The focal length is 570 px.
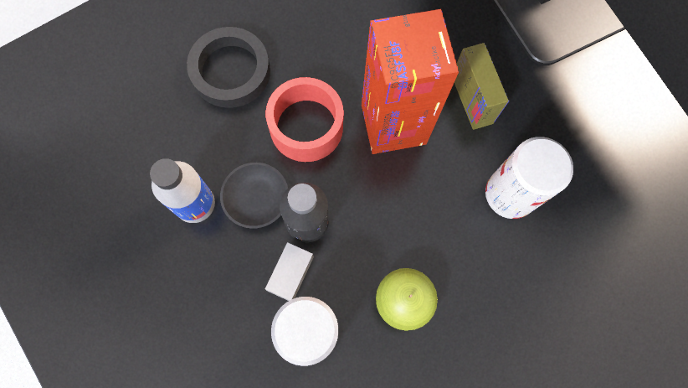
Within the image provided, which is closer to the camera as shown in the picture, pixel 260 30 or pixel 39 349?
pixel 39 349

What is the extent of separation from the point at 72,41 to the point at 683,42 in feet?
2.479

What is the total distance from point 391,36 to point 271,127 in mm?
206

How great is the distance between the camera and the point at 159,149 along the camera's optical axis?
0.731 metres

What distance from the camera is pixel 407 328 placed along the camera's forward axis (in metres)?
0.633

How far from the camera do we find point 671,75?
65.9cm

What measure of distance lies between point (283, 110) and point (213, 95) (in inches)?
3.53

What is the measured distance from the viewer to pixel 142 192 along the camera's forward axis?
0.716m

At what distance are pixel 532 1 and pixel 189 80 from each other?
19.00 inches

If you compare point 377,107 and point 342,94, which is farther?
point 342,94

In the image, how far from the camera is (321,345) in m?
0.553

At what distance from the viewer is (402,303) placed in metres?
0.622

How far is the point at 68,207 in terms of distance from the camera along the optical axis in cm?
70.9

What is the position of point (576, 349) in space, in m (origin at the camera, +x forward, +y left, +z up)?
(0.673, -0.276, -0.185)

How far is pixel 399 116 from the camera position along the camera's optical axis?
2.050 ft

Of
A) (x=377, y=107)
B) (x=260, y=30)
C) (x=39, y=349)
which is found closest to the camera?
(x=377, y=107)

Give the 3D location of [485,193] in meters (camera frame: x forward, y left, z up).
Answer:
(0.716, -0.179, 0.001)

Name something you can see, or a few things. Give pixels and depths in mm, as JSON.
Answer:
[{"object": "can", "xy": [529, 178], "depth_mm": 600}, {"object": "box", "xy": [480, 86], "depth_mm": 680}, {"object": "bottle", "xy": [305, 212], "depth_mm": 599}]
